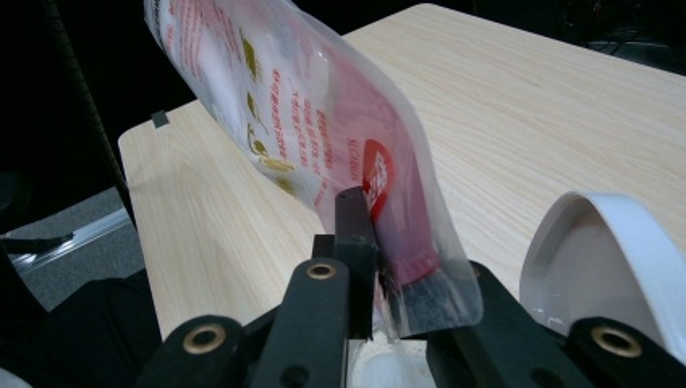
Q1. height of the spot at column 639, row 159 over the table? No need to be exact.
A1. Approx. 0 millimeters

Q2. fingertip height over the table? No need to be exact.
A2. Approx. 171 millimeters

